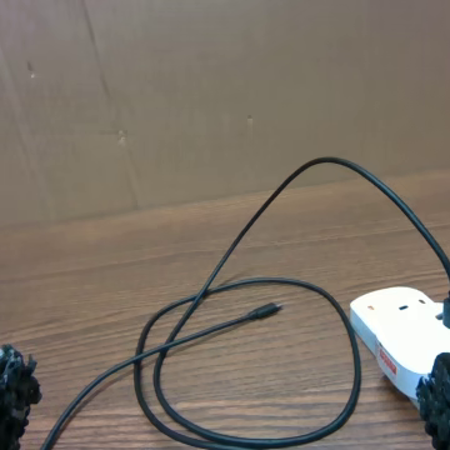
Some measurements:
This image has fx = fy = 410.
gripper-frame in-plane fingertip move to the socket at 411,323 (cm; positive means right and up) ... (12.0, -10.5)
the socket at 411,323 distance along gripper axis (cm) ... 15.1
